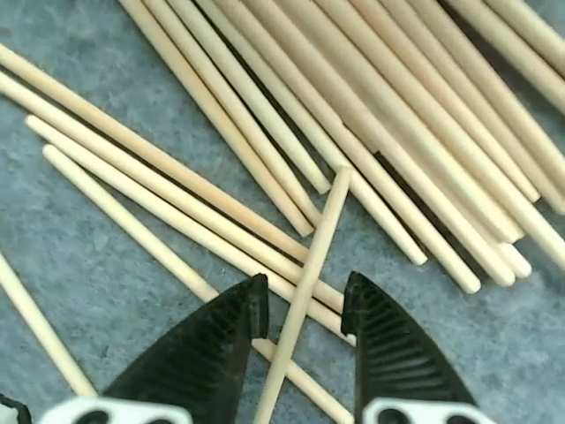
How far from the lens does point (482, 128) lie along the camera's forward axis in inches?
4.62

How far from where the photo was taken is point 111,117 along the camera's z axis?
13.5 centimetres

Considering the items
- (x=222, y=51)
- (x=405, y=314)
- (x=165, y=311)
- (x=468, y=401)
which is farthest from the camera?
(x=165, y=311)

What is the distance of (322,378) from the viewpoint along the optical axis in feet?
0.472

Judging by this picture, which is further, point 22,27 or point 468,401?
point 22,27

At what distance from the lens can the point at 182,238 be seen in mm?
142

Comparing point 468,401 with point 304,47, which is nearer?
point 468,401

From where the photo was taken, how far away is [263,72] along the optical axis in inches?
4.87

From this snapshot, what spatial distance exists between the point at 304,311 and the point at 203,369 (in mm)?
50

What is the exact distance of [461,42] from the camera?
11.3cm

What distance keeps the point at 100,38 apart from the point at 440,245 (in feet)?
0.427

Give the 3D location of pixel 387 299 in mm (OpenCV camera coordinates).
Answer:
(26, 24, 111)

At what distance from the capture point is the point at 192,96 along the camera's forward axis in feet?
0.428

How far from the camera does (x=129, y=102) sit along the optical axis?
0.447 feet

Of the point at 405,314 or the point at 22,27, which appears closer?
the point at 405,314

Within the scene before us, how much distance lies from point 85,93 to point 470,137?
0.417 feet

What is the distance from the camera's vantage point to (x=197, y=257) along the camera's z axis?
0.468 feet

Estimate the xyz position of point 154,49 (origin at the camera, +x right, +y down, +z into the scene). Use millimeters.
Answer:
(-46, -54, 132)

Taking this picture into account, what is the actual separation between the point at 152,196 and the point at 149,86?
37 millimetres

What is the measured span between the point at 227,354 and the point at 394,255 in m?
0.066

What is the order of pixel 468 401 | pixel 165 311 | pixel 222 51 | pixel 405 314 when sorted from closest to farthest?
pixel 468 401 < pixel 405 314 < pixel 222 51 < pixel 165 311

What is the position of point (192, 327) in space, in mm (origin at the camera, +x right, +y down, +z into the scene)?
(-25, 29, 100)

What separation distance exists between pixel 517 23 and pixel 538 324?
0.093 m
